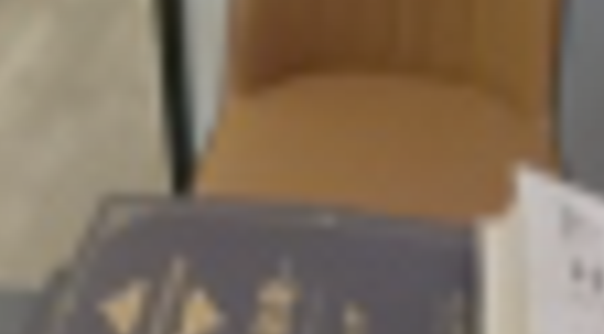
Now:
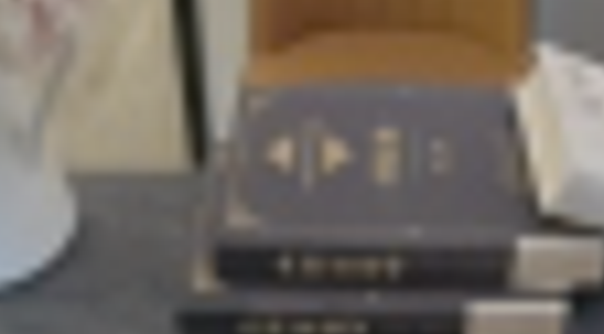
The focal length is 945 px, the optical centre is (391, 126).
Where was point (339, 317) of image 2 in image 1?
out of view
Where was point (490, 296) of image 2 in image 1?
out of view
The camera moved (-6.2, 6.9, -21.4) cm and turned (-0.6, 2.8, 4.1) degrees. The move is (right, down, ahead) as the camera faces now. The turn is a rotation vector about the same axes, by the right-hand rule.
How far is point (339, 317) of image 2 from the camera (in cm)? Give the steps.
In image 1: out of view, so can't triangulate
Estimated depth ≈ 55.7 cm
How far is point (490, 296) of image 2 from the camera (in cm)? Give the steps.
In image 1: out of view, so can't triangulate
Estimated depth ≈ 56.5 cm
